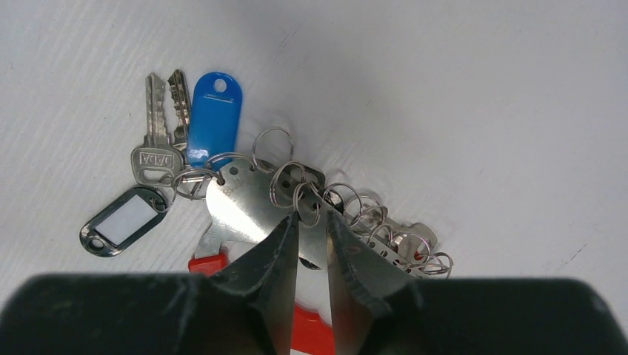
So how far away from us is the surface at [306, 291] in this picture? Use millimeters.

193 mm

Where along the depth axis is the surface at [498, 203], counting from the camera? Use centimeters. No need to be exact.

19 cm

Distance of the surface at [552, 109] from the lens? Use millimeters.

182 mm

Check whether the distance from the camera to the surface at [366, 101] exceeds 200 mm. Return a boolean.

False

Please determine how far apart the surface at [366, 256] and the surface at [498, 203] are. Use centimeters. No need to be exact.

14 cm

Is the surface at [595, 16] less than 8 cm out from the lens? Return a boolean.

False

